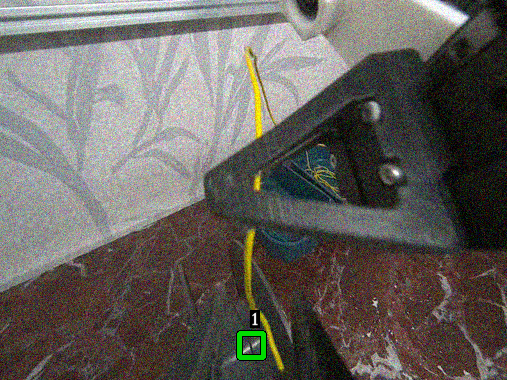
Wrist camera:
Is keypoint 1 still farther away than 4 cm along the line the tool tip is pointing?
yes
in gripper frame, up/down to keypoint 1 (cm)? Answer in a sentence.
I'd say 16 cm down.
